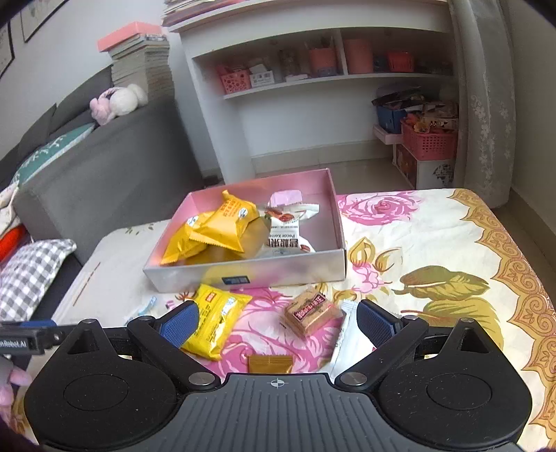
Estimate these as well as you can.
Which of pixel (222, 325) and pixel (252, 111) is the camera farther from? Use a full sentence.
=> Between pixel (222, 325) and pixel (252, 111), the object deeper in the scene is pixel (252, 111).
From the camera, how far is pixel (97, 313)? (in millimetres) Use a full sentence.
=> Pixel (97, 313) appears at a camera distance of 315 millimeters.
Find the depth of pixel (402, 358). (in millimetres) Use a full sentence.
=> Seen from the camera, pixel (402, 358) lies at a depth of 65 millimeters.
What's the camera's distance to pixel (243, 191)? (in millimetres) Use a full sentence.
=> Relative to the camera, pixel (243, 191) sits at a depth of 429 millimeters.
Guess how far pixel (91, 82) is from the lens. (in millimetres) Use a full sentence.
=> The camera depth at pixel (91, 82) is 723 millimeters.
camera to pixel (87, 253) distance pls
(in millimetres) Use a full sentence.
=> The estimated depth of pixel (87, 253) from the camera is 523 millimeters.
